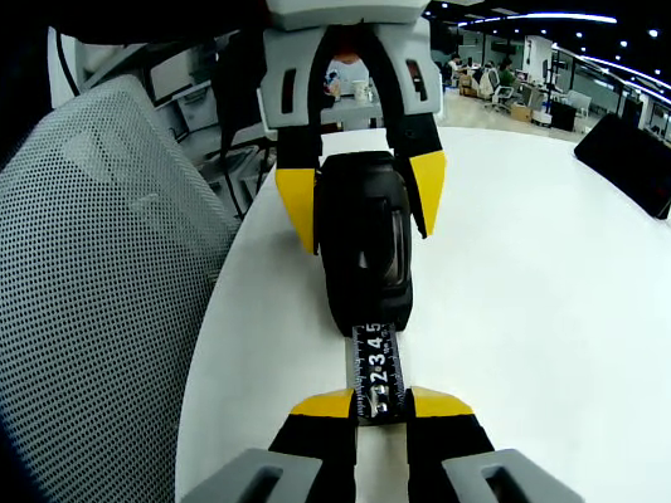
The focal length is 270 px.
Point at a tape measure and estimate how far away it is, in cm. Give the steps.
Location: (379, 377)
Endpoints: (355, 375), (401, 372)
Span in pixels = √((401 − 355)² + (375 − 372)²) = 46 px
True span ≈ 2.2 cm
Distance = focal length × true span ÷ span in pixels = 270 × 2.2 ÷ 46 = 12.9 cm
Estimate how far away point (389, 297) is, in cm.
13.1
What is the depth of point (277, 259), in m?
0.20
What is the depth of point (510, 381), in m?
0.12
